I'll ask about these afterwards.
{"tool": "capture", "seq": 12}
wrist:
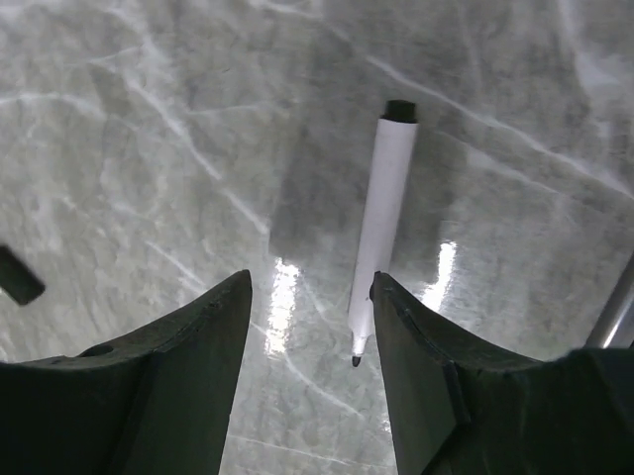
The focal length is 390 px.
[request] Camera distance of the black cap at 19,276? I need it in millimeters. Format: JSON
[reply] {"value_mm": 192}
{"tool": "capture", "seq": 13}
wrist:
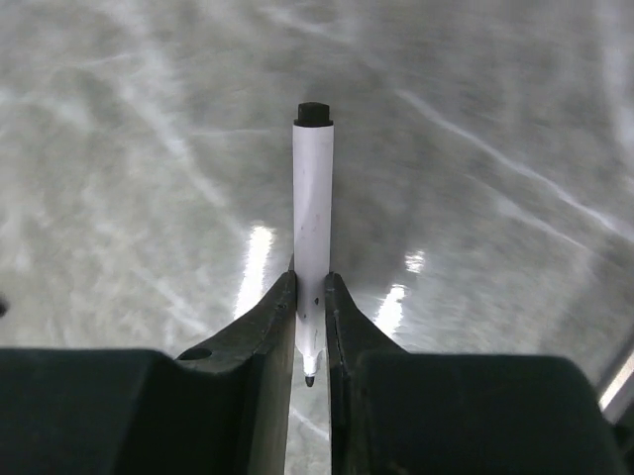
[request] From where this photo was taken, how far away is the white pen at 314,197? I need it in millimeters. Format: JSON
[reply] {"value_mm": 125}
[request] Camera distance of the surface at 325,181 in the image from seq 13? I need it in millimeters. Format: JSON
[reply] {"value_mm": 124}
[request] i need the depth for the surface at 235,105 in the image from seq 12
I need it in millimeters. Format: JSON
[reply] {"value_mm": 148}
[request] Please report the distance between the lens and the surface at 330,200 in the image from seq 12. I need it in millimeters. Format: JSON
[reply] {"value_mm": 155}
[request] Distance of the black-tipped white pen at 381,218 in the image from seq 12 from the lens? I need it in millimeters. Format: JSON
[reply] {"value_mm": 144}
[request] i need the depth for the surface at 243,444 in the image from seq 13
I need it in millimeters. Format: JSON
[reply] {"value_mm": 65}
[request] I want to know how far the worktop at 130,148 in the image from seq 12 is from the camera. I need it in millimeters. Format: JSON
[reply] {"value_mm": 162}
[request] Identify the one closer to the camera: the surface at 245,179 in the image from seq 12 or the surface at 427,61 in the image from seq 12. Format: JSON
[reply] {"value": "surface at 427,61 in the image from seq 12"}
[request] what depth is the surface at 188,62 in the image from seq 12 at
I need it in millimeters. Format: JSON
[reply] {"value_mm": 146}
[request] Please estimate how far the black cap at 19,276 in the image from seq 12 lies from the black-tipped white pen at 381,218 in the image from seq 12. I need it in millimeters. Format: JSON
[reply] {"value_mm": 182}
